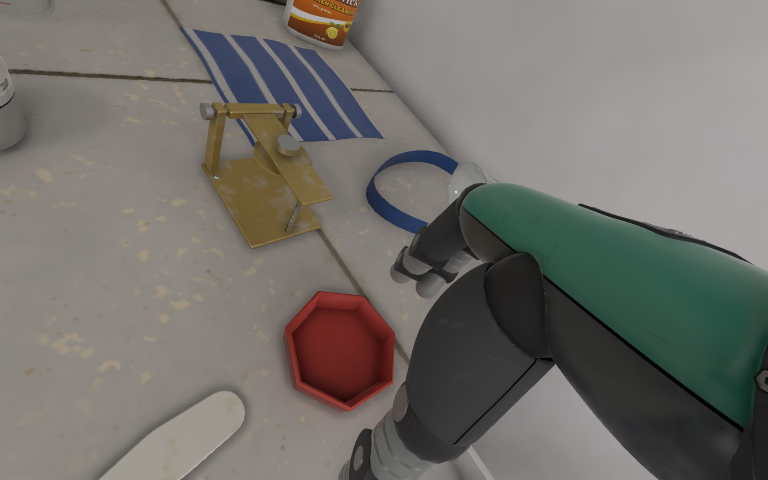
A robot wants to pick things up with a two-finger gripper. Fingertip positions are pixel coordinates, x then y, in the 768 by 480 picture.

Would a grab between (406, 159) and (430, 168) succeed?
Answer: No

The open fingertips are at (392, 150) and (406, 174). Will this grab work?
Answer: Yes

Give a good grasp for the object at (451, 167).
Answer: [[403, 150], [415, 174]]

